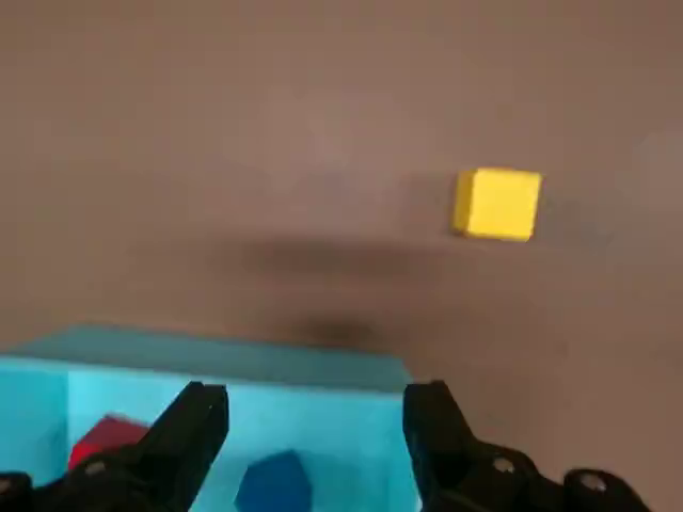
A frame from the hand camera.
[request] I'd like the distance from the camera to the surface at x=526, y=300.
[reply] 369 mm
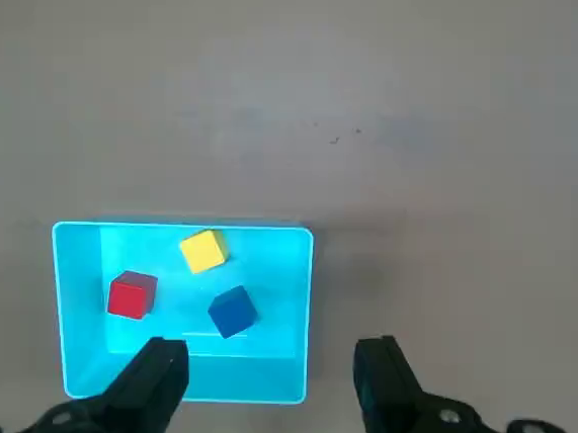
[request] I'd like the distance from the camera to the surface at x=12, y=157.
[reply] 568 mm
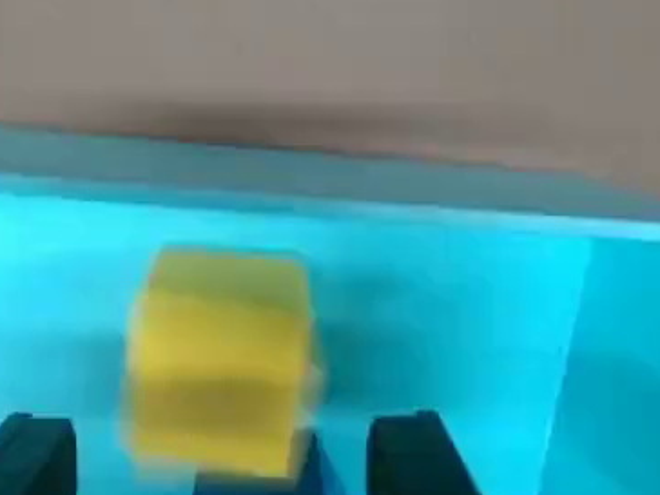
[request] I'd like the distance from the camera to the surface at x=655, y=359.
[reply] 216 mm
